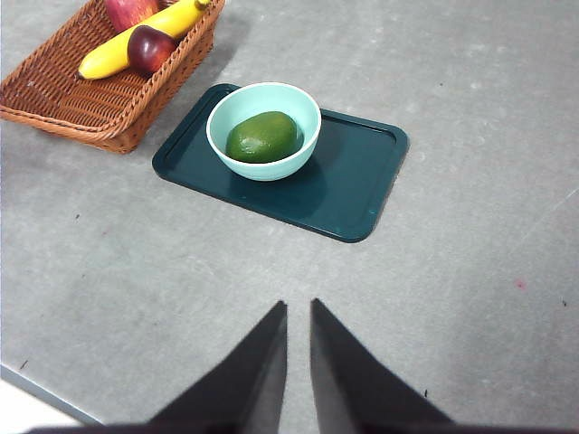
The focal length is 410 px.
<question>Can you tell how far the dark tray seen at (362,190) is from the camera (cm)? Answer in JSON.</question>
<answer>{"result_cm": 43.7}</answer>
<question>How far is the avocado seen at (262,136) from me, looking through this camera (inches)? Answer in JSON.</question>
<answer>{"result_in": 16.7}</answer>
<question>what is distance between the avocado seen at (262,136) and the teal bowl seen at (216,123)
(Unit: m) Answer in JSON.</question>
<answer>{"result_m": 0.056}</answer>
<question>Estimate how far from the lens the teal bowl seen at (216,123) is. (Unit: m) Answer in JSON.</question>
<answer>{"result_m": 0.439}</answer>
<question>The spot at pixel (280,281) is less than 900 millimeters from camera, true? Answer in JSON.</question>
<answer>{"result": true}</answer>
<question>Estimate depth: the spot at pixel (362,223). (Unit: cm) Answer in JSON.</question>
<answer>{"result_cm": 41.0}</answer>
